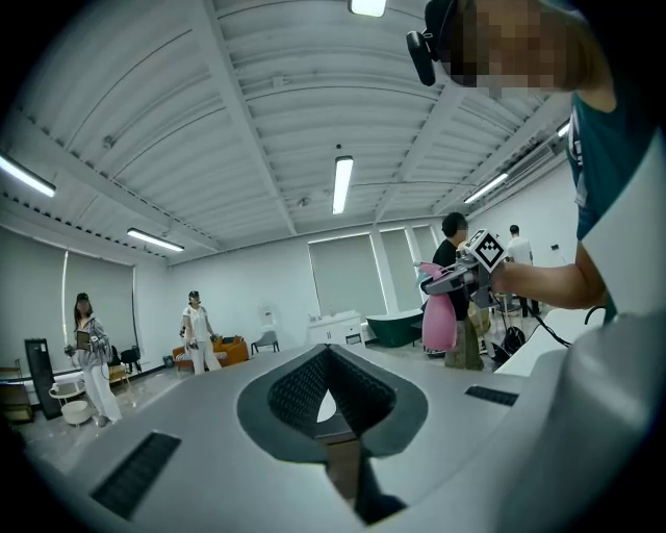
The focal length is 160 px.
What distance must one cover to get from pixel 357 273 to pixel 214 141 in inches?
152.00

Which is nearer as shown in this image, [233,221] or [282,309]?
[233,221]

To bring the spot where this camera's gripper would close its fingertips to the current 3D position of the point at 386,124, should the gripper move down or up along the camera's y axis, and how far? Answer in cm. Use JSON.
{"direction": "up", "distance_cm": 182.0}

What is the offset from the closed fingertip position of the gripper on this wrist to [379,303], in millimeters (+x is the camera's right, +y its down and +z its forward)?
(1169, 959, 3934)

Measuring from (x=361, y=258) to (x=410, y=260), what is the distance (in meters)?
1.486

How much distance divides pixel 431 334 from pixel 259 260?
4.253 metres

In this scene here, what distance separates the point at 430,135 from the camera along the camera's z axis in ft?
4.940

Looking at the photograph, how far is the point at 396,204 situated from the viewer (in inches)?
147.05

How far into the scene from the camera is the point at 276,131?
138.8cm

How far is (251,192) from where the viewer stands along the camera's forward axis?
2.258 metres

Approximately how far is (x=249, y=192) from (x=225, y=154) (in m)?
0.823

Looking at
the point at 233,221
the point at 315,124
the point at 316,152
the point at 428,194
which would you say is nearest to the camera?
the point at 315,124

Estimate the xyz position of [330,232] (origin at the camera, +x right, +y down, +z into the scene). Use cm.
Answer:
(-13.3, -91.0, 425.1)

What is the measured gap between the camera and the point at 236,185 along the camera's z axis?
2010 millimetres

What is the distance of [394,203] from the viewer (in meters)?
3.684

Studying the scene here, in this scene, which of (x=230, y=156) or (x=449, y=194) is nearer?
(x=230, y=156)

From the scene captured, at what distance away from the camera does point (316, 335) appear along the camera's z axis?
313.4 centimetres

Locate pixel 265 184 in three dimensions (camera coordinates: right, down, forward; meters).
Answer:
(-0.936, -1.094, 1.881)

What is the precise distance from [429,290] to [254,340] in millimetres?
4379

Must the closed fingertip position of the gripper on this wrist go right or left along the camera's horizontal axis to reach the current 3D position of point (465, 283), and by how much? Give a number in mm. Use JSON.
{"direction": "right", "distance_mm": 268}

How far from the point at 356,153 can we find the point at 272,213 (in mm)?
2029

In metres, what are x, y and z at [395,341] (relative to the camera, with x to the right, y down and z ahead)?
(1.322, 1.666, 3.098)

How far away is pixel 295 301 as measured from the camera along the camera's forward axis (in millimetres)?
3825

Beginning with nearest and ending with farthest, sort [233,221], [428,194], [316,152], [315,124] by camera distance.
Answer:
1. [315,124]
2. [316,152]
3. [233,221]
4. [428,194]

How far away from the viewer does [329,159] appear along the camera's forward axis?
2.017m

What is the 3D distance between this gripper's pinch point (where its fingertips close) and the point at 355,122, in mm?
2217

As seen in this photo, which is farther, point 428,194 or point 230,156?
point 428,194
